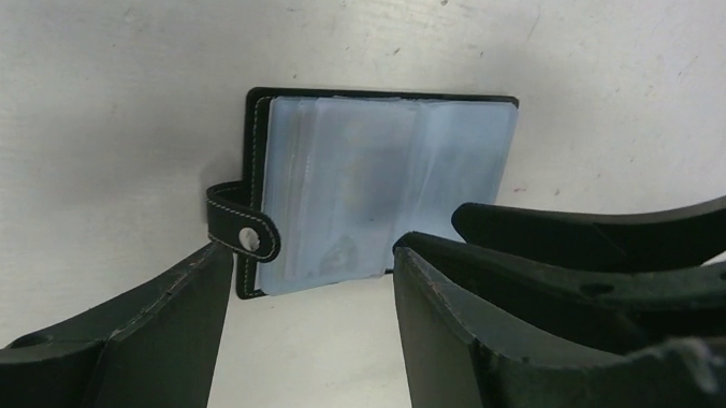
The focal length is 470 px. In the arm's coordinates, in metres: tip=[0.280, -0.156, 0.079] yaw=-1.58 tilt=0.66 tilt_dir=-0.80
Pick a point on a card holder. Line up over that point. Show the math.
Card holder: at (367, 161)
Spot straight below the gripper: (269, 212)
Error right in the image ≈ 0.061 m
Error up in the image ≈ 0.002 m
Image right, in the arm's axes = (cos(yaw), sin(yaw)) = (cos(-1.58), sin(-1.58)) = (-0.009, -1.000)
Image up, in the arm's axes = (-sin(yaw), cos(yaw)) = (1.000, -0.009)
Move = error right × image right + error up × image up = 0.061 × (-0.009, -1.000) + 0.002 × (1.000, -0.009) = (0.001, -0.061) m
New position = tip + move = (0.280, -0.156) + (0.001, -0.061) = (0.281, -0.217) m
Length of the move = √(0.001² + (-0.061)²) = 0.061 m
Lined up already (within 0.02 m)? 0.061 ≥ 0.02, so no
